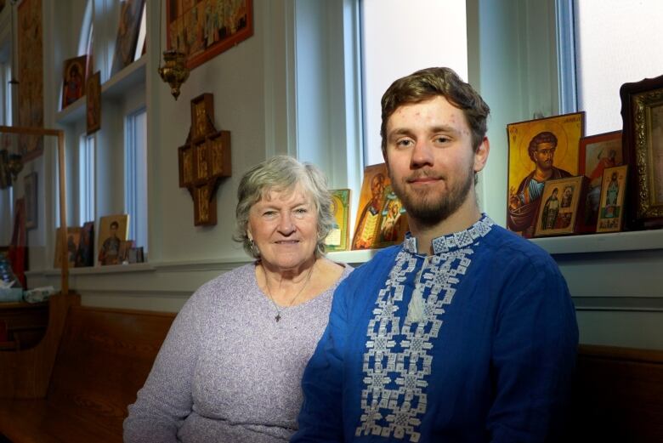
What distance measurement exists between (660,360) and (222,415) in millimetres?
1395

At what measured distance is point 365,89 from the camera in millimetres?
3393

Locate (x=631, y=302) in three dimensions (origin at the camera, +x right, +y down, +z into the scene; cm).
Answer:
(75, 20, 189)

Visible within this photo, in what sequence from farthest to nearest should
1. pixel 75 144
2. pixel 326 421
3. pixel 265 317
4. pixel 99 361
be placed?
pixel 75 144 > pixel 99 361 > pixel 265 317 > pixel 326 421

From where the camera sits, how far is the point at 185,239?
421cm

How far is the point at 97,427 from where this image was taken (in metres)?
3.78

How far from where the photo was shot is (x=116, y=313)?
420cm

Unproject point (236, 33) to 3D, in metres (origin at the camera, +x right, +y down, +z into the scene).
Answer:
(-0.46, -0.91, 3.64)

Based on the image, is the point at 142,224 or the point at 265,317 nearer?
the point at 265,317

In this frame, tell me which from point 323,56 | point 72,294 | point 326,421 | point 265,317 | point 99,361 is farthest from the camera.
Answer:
point 72,294

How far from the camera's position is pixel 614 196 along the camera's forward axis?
197 centimetres

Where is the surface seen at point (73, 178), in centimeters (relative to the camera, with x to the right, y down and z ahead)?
(-227, -38, 665)

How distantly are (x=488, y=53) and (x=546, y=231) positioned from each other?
2.06 ft

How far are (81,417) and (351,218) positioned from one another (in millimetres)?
1982

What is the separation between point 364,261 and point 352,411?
109cm

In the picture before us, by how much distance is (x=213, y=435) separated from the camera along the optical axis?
2.47m

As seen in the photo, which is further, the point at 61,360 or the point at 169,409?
the point at 61,360

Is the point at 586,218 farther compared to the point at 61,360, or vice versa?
the point at 61,360

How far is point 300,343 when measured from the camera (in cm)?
245

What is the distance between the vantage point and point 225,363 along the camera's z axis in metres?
2.49

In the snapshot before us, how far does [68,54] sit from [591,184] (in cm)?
556

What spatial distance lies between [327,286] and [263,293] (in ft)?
0.75

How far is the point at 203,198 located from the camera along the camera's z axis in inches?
155
